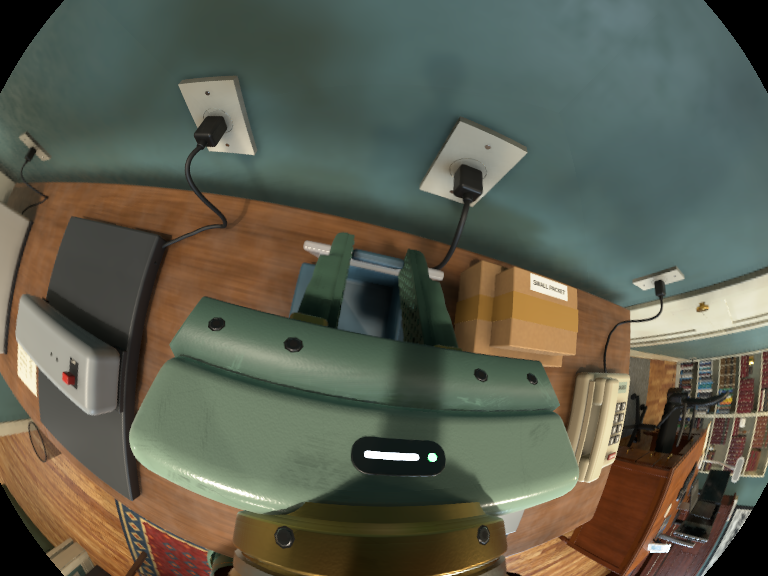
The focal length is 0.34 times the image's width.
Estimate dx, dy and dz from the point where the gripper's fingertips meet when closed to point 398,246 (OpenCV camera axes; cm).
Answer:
(2.4, -3.8, 19.9)

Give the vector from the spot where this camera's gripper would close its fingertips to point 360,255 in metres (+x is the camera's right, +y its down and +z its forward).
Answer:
(-0.009, 0.001, -0.011)

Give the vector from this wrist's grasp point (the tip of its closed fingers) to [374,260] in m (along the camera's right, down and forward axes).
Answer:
(-0.001, 0.004, -0.009)

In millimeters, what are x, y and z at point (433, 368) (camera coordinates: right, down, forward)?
(13, 21, 64)

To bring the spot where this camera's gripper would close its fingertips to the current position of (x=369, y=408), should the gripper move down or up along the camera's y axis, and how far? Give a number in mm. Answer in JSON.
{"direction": "down", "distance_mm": 44}

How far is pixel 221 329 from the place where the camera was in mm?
54

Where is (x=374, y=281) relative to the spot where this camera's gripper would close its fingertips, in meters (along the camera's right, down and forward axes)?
(-0.007, 0.012, 0.134)

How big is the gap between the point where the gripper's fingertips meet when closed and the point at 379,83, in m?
0.15

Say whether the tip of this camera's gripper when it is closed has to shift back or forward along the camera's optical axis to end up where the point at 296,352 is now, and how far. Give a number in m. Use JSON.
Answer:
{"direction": "back", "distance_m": 0.095}

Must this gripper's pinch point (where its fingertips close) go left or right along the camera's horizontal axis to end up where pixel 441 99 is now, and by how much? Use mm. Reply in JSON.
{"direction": "right", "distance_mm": 52}

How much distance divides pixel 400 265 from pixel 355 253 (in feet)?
0.09

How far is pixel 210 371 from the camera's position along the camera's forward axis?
1.76 inches

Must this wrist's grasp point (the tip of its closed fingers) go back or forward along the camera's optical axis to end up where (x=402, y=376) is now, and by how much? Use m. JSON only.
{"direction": "back", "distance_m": 0.092}

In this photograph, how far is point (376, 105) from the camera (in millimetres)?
191

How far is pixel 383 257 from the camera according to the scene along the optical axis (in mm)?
143

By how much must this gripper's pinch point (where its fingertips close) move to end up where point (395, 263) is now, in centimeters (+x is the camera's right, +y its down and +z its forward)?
(1.0, 0.5, -0.8)

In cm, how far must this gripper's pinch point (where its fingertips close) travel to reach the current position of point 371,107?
14.9

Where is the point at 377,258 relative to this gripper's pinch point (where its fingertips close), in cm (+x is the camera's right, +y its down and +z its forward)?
(0.0, 0.3, -0.9)
